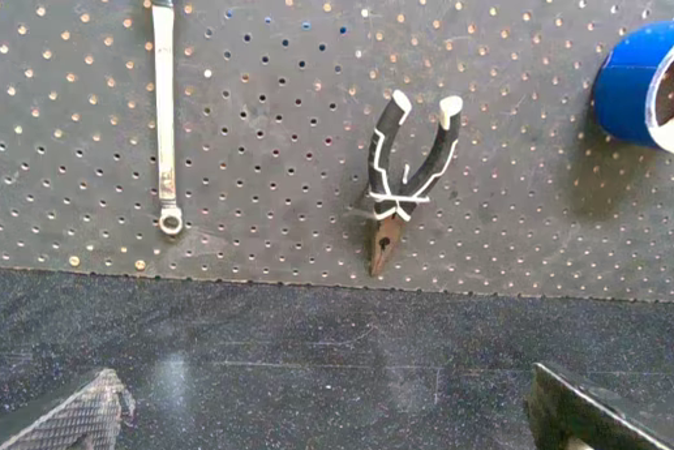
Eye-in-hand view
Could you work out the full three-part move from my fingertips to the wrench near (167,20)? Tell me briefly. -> Roughly 107 millimetres left, 78 millimetres up and 222 millimetres forward.
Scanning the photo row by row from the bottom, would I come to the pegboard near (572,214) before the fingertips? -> No.
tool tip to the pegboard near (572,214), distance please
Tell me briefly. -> 362 millimetres, roughly.
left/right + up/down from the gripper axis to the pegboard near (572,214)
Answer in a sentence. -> The sideways and vertical offset from the gripper's axis to the pegboard near (572,214) is 211 millimetres right and 75 millimetres down.
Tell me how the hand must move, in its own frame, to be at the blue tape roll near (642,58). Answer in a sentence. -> Measured from the fingertips in the end effector's frame, the blue tape roll near (642,58) lies 207 millimetres right, 55 millimetres up and 251 millimetres forward.
